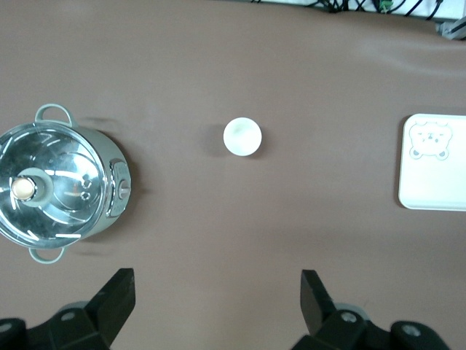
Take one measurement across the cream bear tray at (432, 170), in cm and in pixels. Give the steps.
Real span ≈ 22.3 cm
Opposite edges: (432, 114), (432, 209)
Span in the image = 209 − 114 = 95 px
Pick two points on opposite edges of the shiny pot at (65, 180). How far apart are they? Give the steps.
Real span ≈ 24.4 cm
Opposite edges: (14, 127), (91, 234)
Span in the image = √((91 − 14)² + (234 − 127)²) = 132 px
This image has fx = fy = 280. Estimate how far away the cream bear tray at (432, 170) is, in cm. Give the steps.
Distance = focal length × real span / span in the image = 280 × 22.3 / 95 = 65.7 cm
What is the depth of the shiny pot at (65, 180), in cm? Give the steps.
Distance = focal length × real span / span in the image = 280 × 24.4 / 132 = 51.8 cm
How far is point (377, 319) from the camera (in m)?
0.68
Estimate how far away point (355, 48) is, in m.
0.65
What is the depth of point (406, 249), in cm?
67.3
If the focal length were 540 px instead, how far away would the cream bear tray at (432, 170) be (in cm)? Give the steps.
Distance = focal length × real span / span in the image = 540 × 22.3 / 95 = 126.8 cm
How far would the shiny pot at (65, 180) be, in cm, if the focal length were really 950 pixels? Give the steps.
Distance = focal length × real span / span in the image = 950 × 24.4 / 132 = 175.6 cm
